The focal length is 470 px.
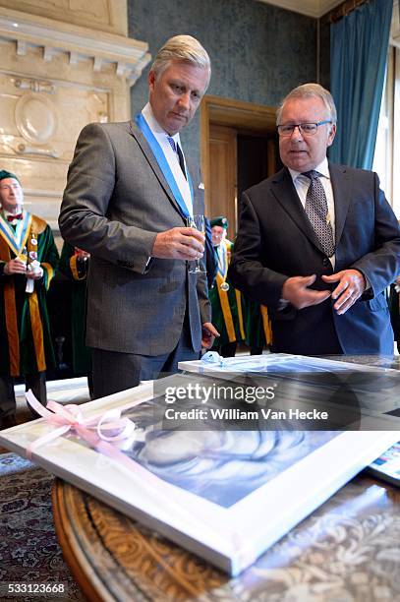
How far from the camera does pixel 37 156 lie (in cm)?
389

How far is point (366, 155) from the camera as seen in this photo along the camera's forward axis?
184 inches

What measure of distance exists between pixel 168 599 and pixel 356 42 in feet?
18.2

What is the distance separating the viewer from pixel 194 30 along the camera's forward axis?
4668 millimetres

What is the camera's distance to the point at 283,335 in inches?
51.7

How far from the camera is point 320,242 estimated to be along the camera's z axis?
1.28 m

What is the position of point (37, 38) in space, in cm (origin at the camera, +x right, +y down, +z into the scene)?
(-130, -209, 378)

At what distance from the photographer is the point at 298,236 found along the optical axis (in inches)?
51.1

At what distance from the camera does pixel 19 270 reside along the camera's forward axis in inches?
97.3

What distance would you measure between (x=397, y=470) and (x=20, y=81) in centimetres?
421

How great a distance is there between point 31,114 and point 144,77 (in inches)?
48.9

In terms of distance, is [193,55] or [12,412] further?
[12,412]

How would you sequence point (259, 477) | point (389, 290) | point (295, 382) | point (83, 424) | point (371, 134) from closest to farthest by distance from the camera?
point (259, 477), point (83, 424), point (295, 382), point (389, 290), point (371, 134)

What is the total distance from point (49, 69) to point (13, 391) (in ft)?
9.01

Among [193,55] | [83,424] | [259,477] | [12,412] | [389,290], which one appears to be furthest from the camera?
[389,290]

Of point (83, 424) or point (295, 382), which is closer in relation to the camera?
point (83, 424)

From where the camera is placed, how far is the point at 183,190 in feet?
4.13

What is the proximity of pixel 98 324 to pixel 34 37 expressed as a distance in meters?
3.57

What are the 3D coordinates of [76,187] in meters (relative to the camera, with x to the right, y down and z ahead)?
(-0.29, -0.27, 1.11)

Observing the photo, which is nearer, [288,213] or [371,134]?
[288,213]

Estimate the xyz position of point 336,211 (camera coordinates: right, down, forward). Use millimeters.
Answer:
(372, -243, 1288)

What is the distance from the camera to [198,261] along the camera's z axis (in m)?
1.17

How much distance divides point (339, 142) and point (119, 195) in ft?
14.4
